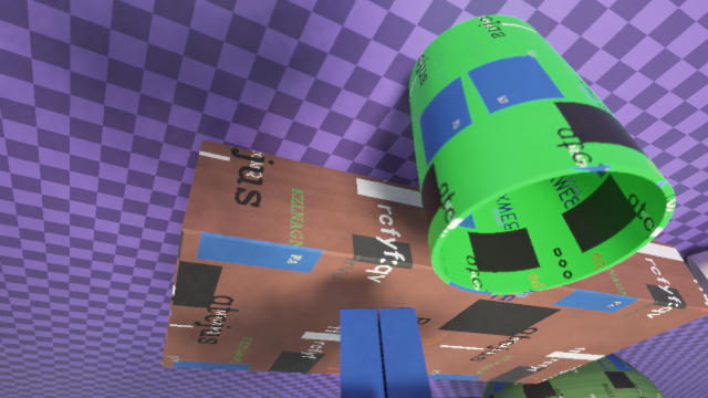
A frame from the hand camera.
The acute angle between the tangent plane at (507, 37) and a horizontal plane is 85°.
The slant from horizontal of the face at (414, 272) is 1°.
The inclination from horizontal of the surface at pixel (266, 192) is 90°.
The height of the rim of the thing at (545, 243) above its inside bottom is 5.7 cm.
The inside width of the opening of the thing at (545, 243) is 4.7 cm.
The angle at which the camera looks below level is 39°.
